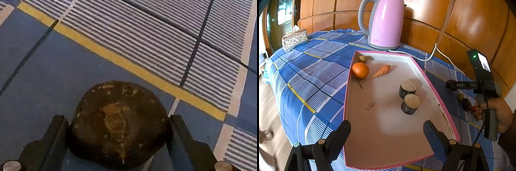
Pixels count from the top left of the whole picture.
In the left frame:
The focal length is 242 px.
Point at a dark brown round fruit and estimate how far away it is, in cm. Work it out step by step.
Pixel: (117, 123)
Edge pixels: (75, 109), (166, 141)
Apparent size = √((166 - 75)² + (141 - 109)²) = 96 px
Actual size ≈ 4.5 cm
Depth = focal length · actual size / apparent size = 242 · 4.5 / 96 = 11.3 cm
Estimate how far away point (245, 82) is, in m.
0.16
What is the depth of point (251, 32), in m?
0.18
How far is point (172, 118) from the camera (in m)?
0.11
